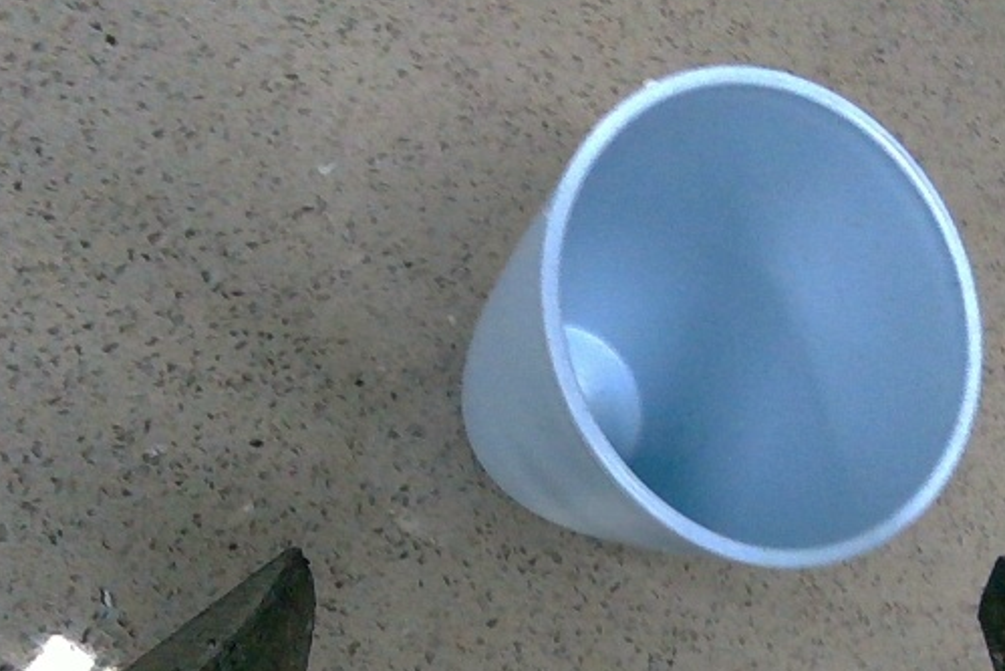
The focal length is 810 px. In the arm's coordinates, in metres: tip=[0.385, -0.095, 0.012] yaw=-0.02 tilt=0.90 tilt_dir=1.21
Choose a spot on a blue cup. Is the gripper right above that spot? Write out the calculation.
Blue cup: pixel (724, 359)
Going straight down, the gripper lands at: (419, 645)
Gap right in the image ≈ 0.056 m
Gap up in the image ≈ 0.067 m
Image right, in the arm's axes = (cos(yaw), sin(yaw)) = (cos(-0.02), sin(-0.02)) = (1.000, -0.020)
Image up, in the arm's axes = (-sin(yaw), cos(yaw)) = (0.020, 1.000)
Move = gap right × image right + gap up × image up = 0.056 × (1.000, -0.020) + 0.067 × (0.020, 1.000) = (0.057, 0.066) m
Target = tip + move = (0.385, -0.095) + (0.057, 0.066) = (0.442, -0.029) m
Distance to move = √(0.057² + 0.066²) = 0.087 m
Lined up (within 0.02 m)? 0.087 ≥ 0.02, so no
